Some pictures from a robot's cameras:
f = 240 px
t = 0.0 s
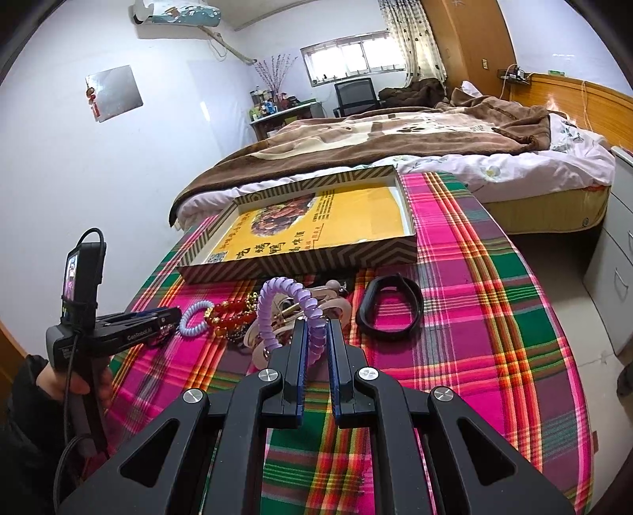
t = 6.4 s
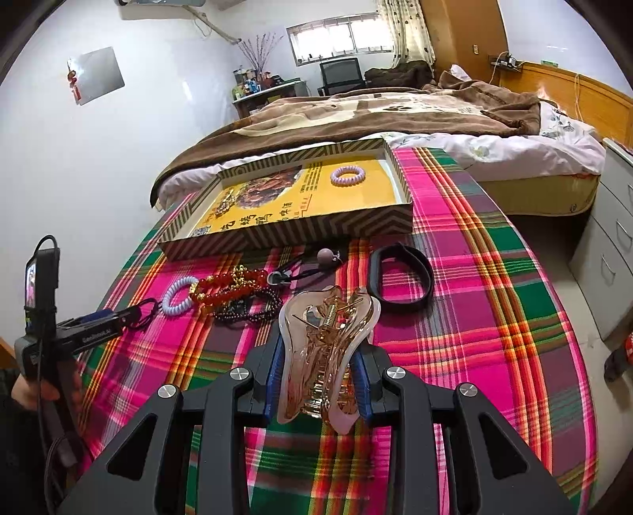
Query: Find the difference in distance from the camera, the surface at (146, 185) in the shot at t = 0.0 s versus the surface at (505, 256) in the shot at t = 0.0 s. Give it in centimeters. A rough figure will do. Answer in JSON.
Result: {"result_cm": 105}
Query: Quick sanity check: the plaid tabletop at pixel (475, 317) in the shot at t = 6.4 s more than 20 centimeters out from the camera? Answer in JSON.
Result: {"result": false}
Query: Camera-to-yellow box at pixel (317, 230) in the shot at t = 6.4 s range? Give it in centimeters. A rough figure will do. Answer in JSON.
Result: {"result_cm": 24}
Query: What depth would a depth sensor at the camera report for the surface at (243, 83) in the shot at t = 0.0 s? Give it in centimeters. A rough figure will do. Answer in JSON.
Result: {"result_cm": 217}
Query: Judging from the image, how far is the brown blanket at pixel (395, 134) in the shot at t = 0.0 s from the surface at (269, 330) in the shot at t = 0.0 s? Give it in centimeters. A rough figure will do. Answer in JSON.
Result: {"result_cm": 101}
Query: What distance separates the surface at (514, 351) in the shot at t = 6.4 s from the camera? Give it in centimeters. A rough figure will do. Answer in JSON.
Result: {"result_cm": 12}
